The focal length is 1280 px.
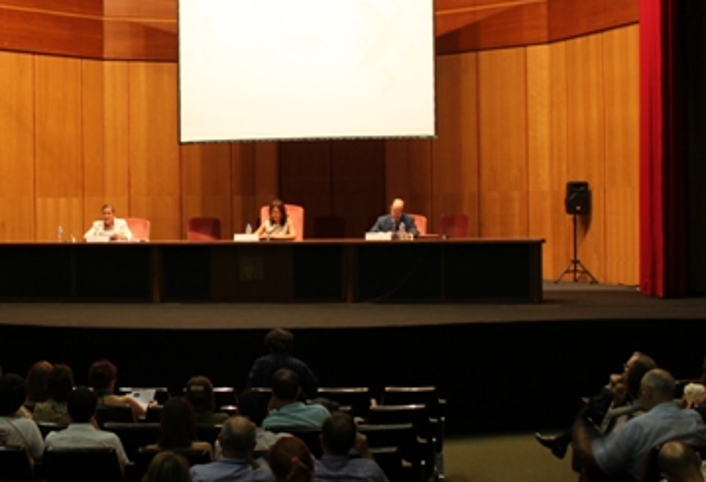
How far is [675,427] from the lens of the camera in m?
5.61

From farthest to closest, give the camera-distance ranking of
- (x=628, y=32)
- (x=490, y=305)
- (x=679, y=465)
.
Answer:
(x=628, y=32) → (x=490, y=305) → (x=679, y=465)

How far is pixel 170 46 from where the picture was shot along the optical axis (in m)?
15.2

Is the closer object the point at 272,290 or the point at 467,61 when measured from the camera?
the point at 272,290

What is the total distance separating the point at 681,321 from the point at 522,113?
5524mm

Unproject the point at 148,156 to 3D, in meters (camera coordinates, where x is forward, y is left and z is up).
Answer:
(15.05, 2.42, 1.00)

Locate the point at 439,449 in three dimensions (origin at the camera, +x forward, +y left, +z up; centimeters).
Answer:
(757, -51, -123)

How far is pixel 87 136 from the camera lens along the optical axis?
48.6 feet

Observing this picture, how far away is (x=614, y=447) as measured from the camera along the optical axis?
563 centimetres

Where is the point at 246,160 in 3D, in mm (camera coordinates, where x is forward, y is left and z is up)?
(15281, 1269, 964)

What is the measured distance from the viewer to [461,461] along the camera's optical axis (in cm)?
823

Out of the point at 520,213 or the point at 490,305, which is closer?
the point at 490,305

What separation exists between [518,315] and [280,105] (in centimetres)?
494

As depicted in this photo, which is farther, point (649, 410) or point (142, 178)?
point (142, 178)

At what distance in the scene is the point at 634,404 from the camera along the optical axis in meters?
6.43

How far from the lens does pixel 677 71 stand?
1231cm

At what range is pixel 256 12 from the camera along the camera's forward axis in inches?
546

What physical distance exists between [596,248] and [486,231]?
1395mm

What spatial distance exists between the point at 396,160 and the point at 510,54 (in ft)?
5.89

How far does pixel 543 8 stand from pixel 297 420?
967 centimetres

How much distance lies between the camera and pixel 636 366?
21.7ft

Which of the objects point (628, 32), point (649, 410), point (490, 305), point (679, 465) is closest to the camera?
point (679, 465)

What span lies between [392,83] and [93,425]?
28.4 ft
